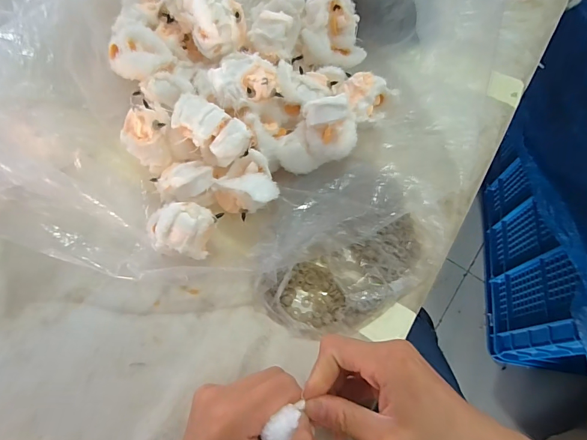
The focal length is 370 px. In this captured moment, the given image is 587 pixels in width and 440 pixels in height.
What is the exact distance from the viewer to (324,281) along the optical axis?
0.343 meters

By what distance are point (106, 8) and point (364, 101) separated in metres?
0.279

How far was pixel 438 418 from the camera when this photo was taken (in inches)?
8.86

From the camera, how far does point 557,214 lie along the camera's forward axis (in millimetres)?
768

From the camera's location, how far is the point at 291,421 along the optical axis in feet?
0.796

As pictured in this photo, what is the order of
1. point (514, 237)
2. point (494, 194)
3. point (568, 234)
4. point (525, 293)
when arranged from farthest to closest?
1. point (494, 194)
2. point (514, 237)
3. point (525, 293)
4. point (568, 234)

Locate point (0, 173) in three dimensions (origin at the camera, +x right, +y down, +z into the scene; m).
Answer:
(-0.207, -0.033, 0.269)

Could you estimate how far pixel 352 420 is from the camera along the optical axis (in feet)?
0.807

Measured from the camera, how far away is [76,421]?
0.299 m

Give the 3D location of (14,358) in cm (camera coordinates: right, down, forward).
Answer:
(-23.6, 11.7, 32.1)

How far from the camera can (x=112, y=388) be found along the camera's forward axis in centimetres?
30.9

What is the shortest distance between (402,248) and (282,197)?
124 mm

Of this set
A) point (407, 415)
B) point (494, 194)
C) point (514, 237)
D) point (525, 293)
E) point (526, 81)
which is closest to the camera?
point (407, 415)

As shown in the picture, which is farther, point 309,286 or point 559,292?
point 559,292

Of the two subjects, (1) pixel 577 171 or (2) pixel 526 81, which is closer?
(2) pixel 526 81

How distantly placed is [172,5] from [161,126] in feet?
0.466

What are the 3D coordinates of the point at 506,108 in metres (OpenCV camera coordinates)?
(0.247, -0.128, 0.425)

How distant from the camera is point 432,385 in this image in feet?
0.770

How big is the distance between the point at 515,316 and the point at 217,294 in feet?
2.804

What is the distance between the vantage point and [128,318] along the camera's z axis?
33.4 cm

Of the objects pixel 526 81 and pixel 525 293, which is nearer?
pixel 526 81

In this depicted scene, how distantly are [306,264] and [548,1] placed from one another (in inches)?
19.56

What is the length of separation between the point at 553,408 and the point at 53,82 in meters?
1.129
